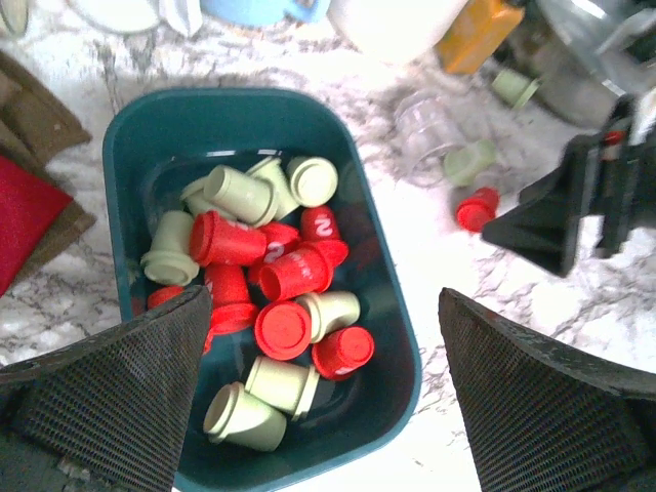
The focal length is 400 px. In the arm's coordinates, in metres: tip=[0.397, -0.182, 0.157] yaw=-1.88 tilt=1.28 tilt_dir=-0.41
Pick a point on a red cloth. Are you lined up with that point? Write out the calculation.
Red cloth: at (31, 204)
Spot straight below the gripper: (257, 339)
Error right in the image ≈ -0.143 m
Error up in the image ≈ 0.077 m
Image right, in the arm's axes = (cos(yaw), sin(yaw)) = (cos(-1.88), sin(-1.88)) = (-0.304, -0.953)
Image up, in the arm's axes = (-sin(yaw), cos(yaw)) = (0.953, -0.304)
Move = error right × image right + error up × image up = -0.143 × (-0.304, -0.953) + 0.077 × (0.953, -0.304) = (0.117, 0.113) m
Goal = tip + move = (0.397, -0.182) + (0.117, 0.113) = (0.514, -0.069) m
Length of the move = √(0.117² + 0.113²) = 0.163 m
Lined up (within 0.02 m)? 0.163 ≥ 0.02, so no
